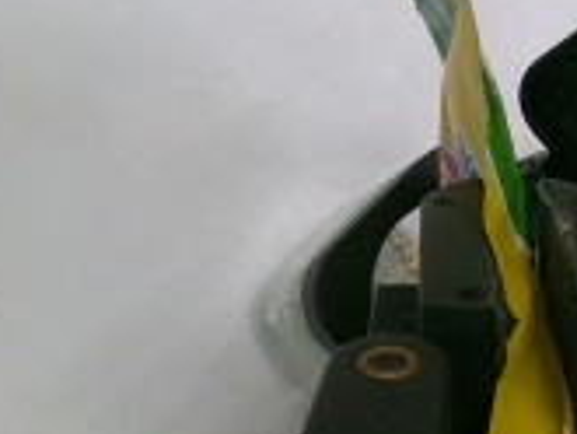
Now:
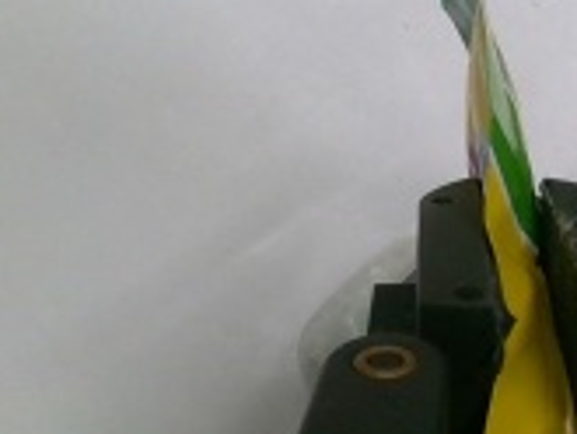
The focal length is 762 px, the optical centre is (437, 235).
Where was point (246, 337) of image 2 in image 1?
[200, 306]
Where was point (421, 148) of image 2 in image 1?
[372, 109]
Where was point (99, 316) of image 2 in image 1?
[49, 292]
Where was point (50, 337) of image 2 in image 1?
[1, 315]
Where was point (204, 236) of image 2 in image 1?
[152, 207]
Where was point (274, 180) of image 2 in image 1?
[221, 148]
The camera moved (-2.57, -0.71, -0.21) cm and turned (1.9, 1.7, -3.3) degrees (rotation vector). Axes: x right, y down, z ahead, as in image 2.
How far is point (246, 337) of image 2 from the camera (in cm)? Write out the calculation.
In image 1: (200, 306)
Lens distortion: small
Without the rotation = (200, 306) rotated by (-1.9, -1.7, 3.3) degrees = (170, 318)
Disparity in x = 170 − 246 = -76 px
Pixels from centre = 170 − 437 = -267 px
Depth = (focal length × move right − pixels from centre × move ahead) ÷ disparity = (762 × (-2.57) − (-267) × (-0.21)) ÷ (-76) = (-1958.34 − 56.07) ÷ (-76) = -2014.41 ÷ (-76) = 26.5 cm
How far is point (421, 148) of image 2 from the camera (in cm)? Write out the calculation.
In image 1: (372, 109)
Lens distortion: small
Without the rotation = (372, 109) rotated by (-1.9, -1.7, 3.3) degrees = (356, 130)
Disparity in x = 356 − 421 = -65 px
Pixels from centre = 356 − 437 = -81 px
Depth = (focal length × move right − pixels from centre × move ahead) ÷ disparity = (762 × (-2.57) − (-81) × (-0.21)) ÷ (-65) = (-1958.34 − 17.01) ÷ (-65) = -1975.35 ÷ (-65) = 30.4 cm
